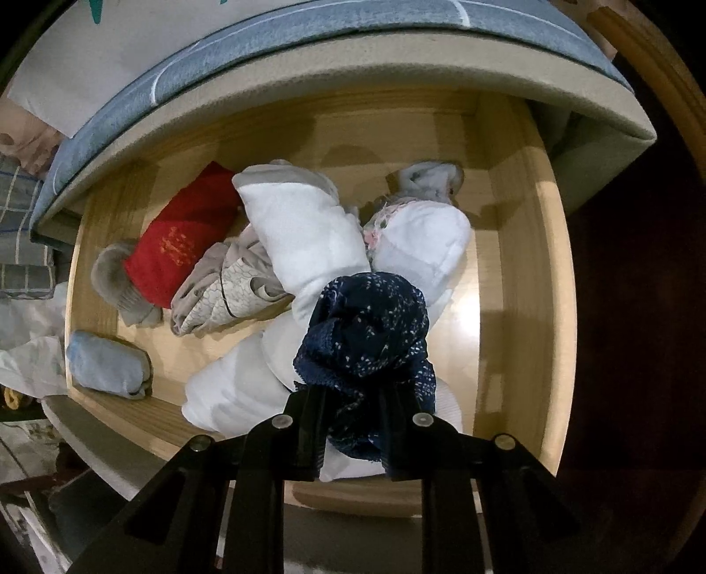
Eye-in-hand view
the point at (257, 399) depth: 14.6 cm
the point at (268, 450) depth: 6.5 cm
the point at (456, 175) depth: 18.5 cm
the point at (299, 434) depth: 7.6 cm
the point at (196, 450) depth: 6.2 cm
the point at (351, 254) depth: 14.0 cm
